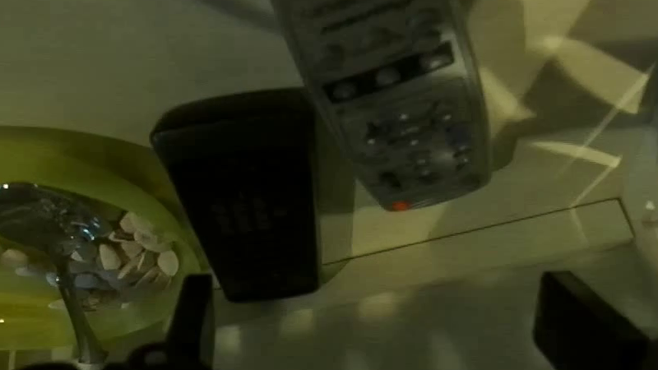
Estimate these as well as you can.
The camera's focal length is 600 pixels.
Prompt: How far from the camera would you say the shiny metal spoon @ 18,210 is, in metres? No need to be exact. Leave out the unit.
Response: 0.21

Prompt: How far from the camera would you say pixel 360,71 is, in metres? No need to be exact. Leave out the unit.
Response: 0.15

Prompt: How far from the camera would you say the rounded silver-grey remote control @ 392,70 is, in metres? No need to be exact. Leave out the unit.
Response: 0.15

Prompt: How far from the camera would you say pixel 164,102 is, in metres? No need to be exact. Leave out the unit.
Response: 0.19

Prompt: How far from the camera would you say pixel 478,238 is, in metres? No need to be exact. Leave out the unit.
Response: 0.32

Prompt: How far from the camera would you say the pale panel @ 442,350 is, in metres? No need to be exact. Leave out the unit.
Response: 0.31

